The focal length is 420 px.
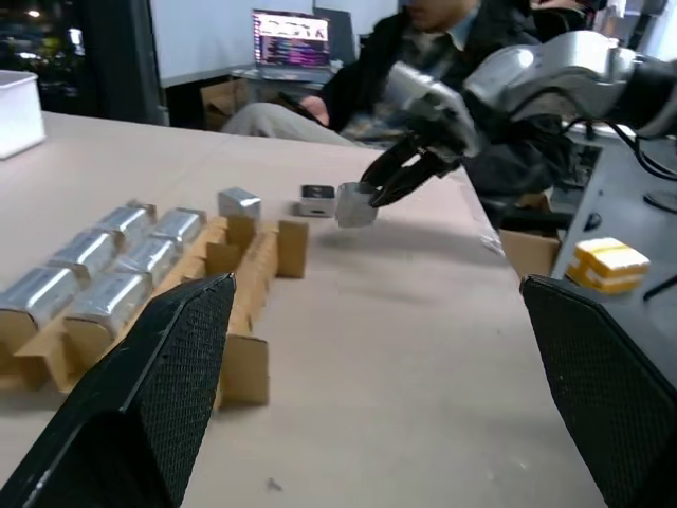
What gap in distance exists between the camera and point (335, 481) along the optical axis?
20.7 centimetres

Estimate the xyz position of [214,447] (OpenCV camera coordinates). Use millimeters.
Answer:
(-65, 99, 218)

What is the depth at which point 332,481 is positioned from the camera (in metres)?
0.207

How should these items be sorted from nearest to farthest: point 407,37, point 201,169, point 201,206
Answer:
point 201,206 < point 201,169 < point 407,37

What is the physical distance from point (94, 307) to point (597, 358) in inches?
9.34

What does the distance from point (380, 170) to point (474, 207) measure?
167mm

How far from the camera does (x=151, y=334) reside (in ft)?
0.222

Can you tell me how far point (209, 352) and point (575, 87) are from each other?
1.209 feet

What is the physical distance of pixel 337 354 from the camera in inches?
11.23

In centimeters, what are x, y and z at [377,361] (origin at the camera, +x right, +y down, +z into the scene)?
(2.6, 6.9, 28.1)

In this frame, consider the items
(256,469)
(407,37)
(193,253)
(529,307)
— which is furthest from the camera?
(407,37)

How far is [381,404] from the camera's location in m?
0.251

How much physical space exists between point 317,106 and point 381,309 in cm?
81.5

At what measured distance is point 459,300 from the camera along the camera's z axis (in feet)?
1.151

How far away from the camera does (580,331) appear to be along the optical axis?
0.079m

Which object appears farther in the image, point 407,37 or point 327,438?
point 407,37

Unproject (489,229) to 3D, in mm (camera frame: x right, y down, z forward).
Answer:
(172, -33, 475)

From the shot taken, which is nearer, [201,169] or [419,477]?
[419,477]

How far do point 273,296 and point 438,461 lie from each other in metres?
0.173

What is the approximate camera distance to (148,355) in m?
0.063

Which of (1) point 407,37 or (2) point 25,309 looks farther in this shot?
(1) point 407,37

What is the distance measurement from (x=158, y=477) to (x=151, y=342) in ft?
0.067

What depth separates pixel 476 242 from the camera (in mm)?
443
